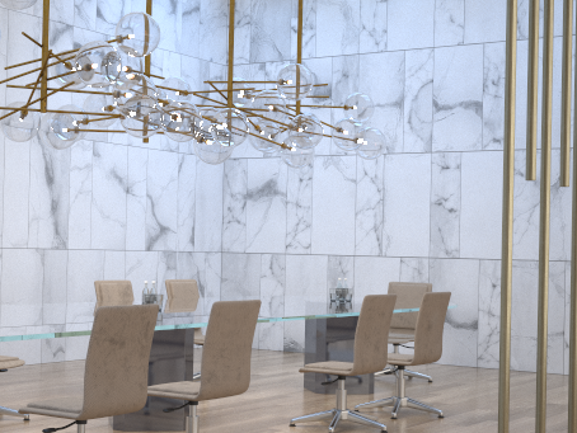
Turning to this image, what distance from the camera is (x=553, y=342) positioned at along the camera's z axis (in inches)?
497

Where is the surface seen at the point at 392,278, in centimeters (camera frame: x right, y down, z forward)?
(125, 75, 1369)

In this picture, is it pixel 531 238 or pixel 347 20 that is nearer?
pixel 531 238

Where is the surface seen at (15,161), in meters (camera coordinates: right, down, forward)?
(-2.88, -0.58, 11.77)

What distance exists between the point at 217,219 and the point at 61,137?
7190 mm

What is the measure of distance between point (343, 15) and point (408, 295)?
13.6 ft

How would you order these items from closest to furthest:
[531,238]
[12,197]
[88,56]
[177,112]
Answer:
[88,56], [177,112], [12,197], [531,238]

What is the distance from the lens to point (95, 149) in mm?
12858

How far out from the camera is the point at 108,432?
776 cm

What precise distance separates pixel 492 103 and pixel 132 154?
4249 mm

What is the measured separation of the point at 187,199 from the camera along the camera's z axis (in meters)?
14.4

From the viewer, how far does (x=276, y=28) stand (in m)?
14.7

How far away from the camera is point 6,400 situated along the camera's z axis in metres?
9.18

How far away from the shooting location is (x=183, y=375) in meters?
7.93

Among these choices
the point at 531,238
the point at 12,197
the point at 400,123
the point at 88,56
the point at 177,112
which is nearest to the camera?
the point at 88,56

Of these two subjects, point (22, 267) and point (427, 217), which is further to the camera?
point (427, 217)

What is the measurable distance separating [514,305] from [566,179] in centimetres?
1030

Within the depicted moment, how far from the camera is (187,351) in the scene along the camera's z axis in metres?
7.96

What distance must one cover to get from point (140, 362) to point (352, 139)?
3.93 meters

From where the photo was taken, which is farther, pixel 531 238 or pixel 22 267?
pixel 531 238

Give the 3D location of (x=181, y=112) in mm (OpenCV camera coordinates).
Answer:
(-712, -689, 7442)

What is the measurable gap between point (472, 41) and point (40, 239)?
5466 millimetres

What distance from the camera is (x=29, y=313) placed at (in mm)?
7451
